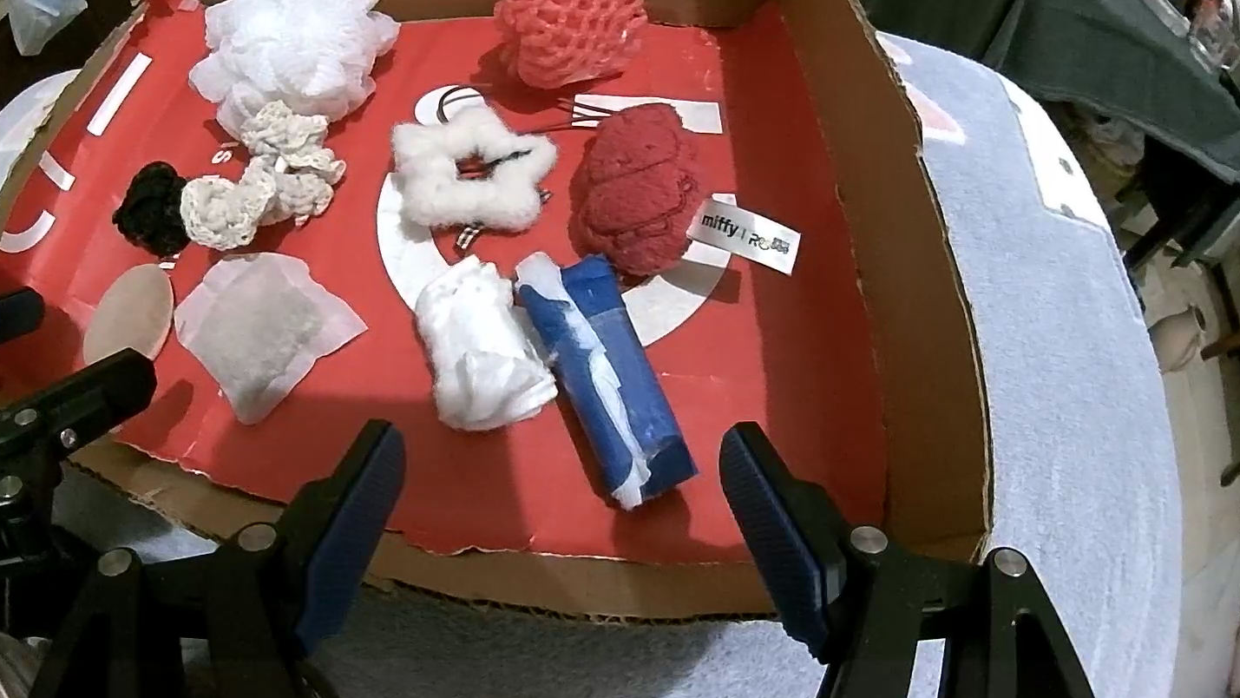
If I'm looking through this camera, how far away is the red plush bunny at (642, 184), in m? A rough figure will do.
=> 0.16 m.
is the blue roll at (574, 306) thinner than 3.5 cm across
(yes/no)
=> Yes.
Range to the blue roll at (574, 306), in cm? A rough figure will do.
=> 15 cm.
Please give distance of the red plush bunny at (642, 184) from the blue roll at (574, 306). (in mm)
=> 43 mm.
